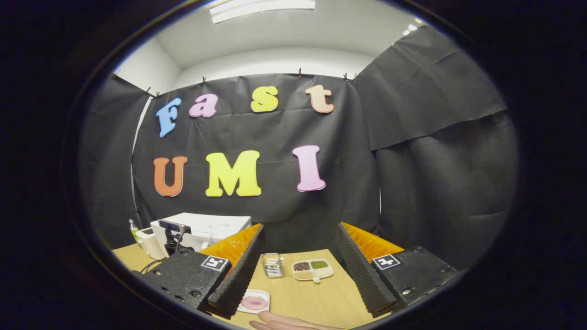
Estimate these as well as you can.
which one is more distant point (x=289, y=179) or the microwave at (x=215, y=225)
point (x=289, y=179)

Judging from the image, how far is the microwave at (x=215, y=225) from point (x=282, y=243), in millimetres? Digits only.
417

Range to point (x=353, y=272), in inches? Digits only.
3.1

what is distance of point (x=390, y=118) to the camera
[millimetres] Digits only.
681

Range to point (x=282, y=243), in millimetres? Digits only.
745

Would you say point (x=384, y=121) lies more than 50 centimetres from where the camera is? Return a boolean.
True

